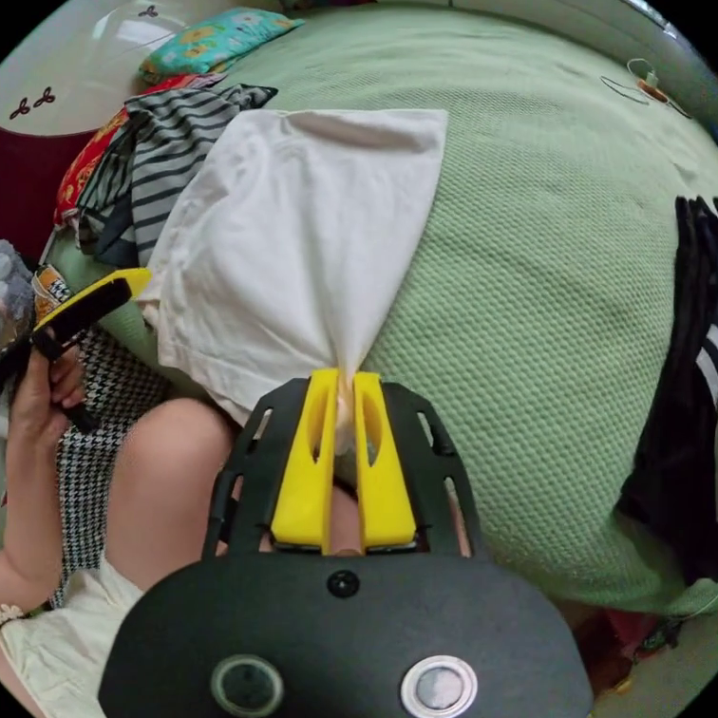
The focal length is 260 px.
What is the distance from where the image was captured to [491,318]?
0.176 metres

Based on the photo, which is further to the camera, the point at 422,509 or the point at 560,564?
the point at 560,564

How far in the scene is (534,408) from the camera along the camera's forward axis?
15.5 centimetres

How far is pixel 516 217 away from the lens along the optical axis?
0.187 meters

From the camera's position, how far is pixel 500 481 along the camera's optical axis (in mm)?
156

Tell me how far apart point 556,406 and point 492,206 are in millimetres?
169

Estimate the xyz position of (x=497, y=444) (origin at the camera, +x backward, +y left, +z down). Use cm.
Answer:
(-16.0, -9.5, 5.6)

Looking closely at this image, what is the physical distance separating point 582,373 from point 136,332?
0.511 m

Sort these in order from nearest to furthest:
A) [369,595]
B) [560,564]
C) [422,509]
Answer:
[369,595]
[422,509]
[560,564]

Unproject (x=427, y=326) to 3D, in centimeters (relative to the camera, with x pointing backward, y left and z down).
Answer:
(-18.5, -4.9, -2.4)

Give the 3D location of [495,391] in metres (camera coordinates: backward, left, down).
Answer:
(-0.165, -0.093, 0.021)

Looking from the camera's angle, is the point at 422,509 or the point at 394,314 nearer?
the point at 422,509

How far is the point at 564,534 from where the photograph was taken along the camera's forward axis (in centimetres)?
13.5

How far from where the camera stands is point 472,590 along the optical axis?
0.039 metres

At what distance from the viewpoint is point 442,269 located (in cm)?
19.1

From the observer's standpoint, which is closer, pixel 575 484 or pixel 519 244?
pixel 575 484

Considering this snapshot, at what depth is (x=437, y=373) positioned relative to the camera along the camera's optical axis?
18.0 cm

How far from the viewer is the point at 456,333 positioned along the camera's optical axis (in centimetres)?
18.1

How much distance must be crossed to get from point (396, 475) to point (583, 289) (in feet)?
0.687

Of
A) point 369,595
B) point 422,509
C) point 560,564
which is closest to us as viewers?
point 369,595

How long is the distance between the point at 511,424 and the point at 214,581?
0.594ft

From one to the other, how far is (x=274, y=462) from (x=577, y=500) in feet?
0.685

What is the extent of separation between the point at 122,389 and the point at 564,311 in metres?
0.954
